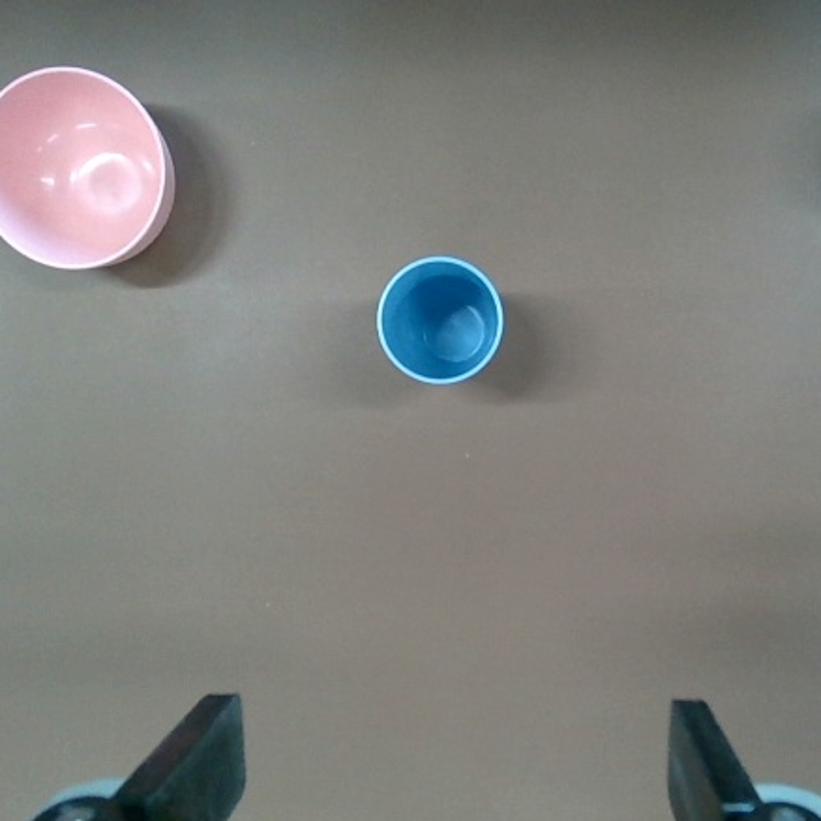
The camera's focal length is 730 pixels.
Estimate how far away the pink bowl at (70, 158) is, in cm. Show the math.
Physical span ≈ 13.5 cm
Edges: (73, 68), (73, 268)
Span in the image = 268 - 68 = 200 px
Distance = focal length × physical span / span in the image = 730 × 13.5 / 200 = 49.3 cm
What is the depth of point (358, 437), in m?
0.569
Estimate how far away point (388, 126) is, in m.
0.543
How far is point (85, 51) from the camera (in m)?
0.541
